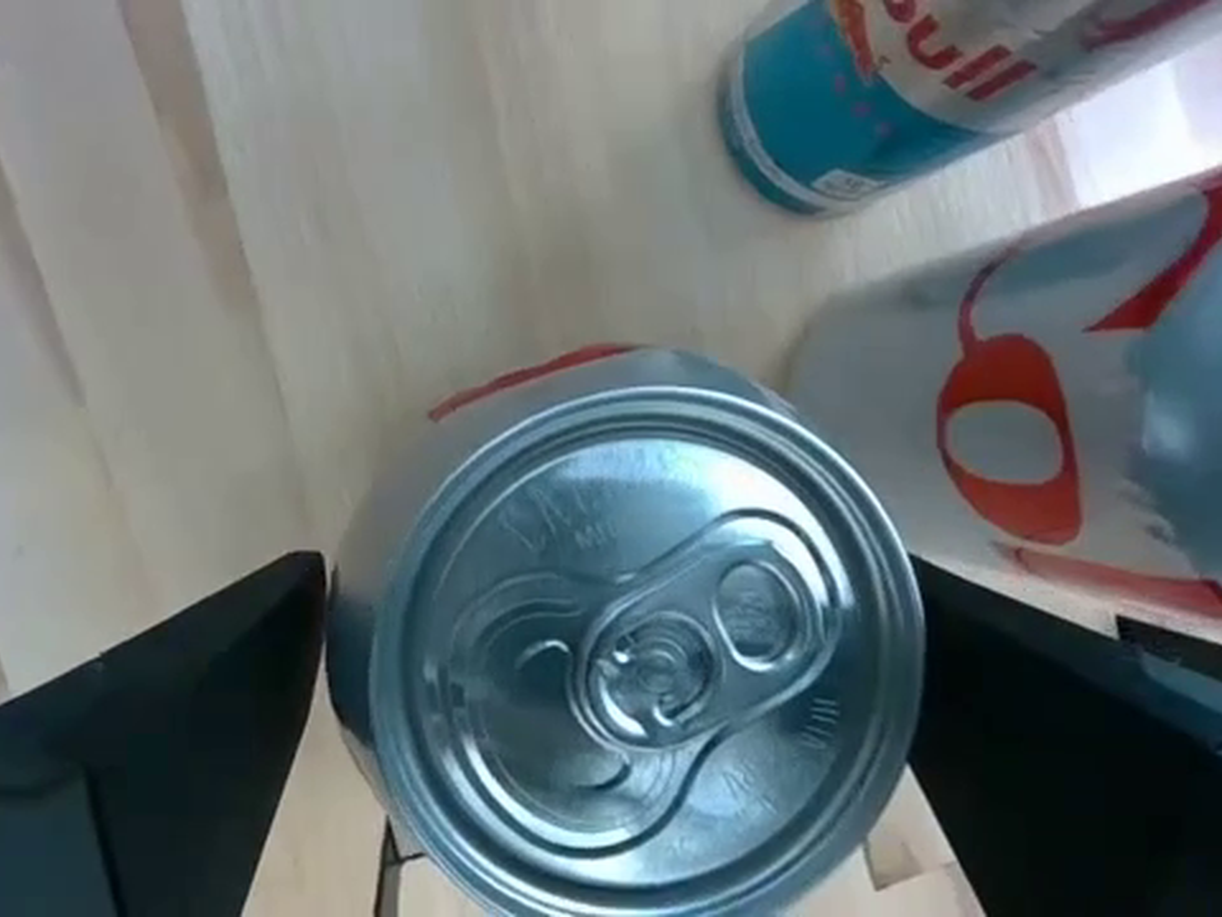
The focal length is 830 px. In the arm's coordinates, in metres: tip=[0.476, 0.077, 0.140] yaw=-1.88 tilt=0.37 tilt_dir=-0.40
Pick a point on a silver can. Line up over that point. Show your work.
Silver can: at (637, 640)
Going straight down, the gripper lands at: (611, 600)
Error right in the image ≈ -0.001 m
Error up in the image ≈ 0.001 m
Image right, in the arm's axes = (cos(yaw), sin(yaw)) = (cos(-1.88), sin(-1.88)) = (-0.304, -0.953)
Image up, in the arm's axes = (-sin(yaw), cos(yaw)) = (0.953, -0.304)
Move = error right × image right + error up × image up = -0.001 × (-0.304, -0.953) + 0.001 × (0.953, -0.304) = (0.001, 0.001) m
New position = tip + move = (0.476, 0.077) + (0.001, 0.001) = (0.477, 0.078) m
Distance to move = √(0.001² + 0.001²) = 0.001 m
Lined up before moving (within 0.02 m)? 0.001 < 0.02, so yes
